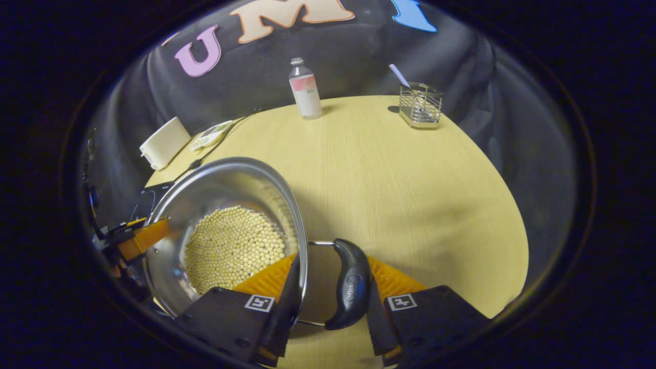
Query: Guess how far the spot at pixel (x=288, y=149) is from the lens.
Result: Approximately 12.6 inches
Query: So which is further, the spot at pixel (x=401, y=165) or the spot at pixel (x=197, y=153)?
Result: The spot at pixel (x=197, y=153)
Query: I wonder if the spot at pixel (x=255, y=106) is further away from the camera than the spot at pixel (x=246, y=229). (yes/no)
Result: Yes
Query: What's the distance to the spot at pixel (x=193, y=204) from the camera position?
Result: Approximately 8.0 inches
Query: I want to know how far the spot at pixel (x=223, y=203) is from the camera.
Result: Approximately 8.7 inches
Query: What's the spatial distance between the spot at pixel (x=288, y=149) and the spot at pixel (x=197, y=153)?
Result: Approximately 14.9 inches
